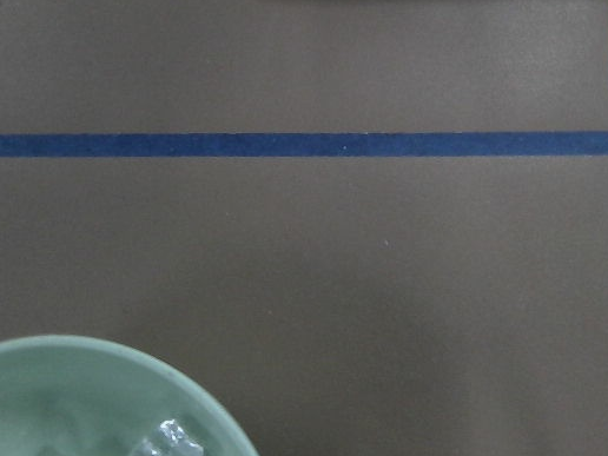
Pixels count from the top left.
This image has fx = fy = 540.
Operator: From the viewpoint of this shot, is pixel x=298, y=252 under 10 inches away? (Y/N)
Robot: Y
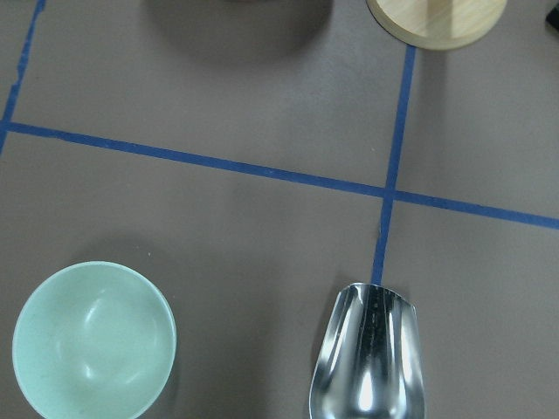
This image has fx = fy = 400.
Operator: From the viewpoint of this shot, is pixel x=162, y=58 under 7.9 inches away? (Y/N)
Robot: N
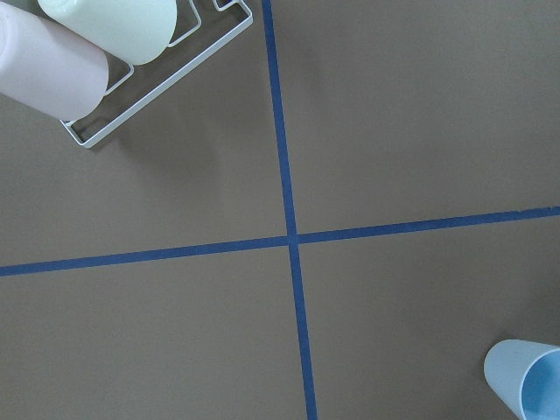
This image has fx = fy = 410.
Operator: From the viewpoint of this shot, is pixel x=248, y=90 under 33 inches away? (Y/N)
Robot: Y
